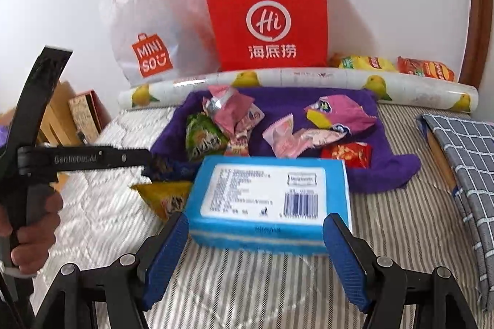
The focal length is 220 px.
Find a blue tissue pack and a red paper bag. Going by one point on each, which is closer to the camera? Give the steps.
Blue tissue pack: at (258, 202), depth ~ 19.9 cm
Red paper bag: at (268, 11), depth ~ 34.9 cm
Depths: 19.9 < 34.9
Closer to the camera: blue tissue pack
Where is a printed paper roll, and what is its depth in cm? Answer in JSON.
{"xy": [392, 88], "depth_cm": 35.7}
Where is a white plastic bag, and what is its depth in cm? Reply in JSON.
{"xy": [161, 34], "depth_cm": 37.2}
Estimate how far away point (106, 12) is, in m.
0.339
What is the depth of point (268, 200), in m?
0.200
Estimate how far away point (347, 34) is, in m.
0.455
